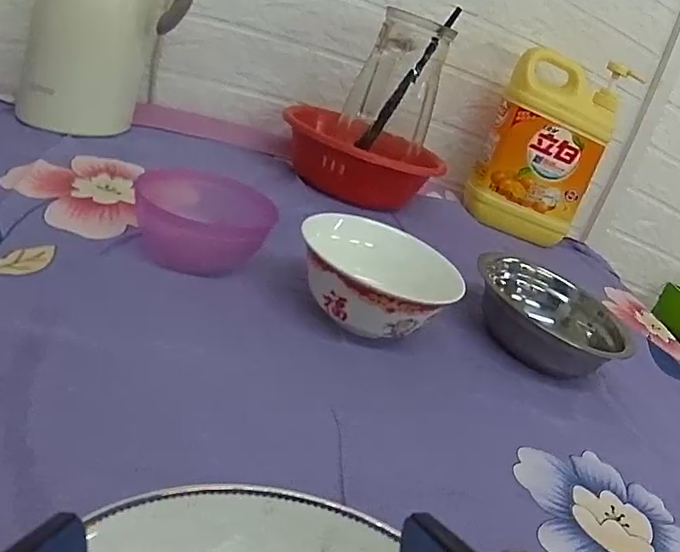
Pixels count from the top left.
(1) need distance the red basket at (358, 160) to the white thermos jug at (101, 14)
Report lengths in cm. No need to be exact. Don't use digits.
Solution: Twenty-nine centimetres
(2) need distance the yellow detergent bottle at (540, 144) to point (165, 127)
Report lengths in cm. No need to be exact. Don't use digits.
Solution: Forty-four centimetres
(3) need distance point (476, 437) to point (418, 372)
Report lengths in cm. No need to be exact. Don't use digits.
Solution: Six centimetres
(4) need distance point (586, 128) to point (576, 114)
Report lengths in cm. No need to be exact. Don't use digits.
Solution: Two centimetres
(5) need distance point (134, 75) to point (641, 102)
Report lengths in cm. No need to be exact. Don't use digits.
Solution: Seventy centimetres
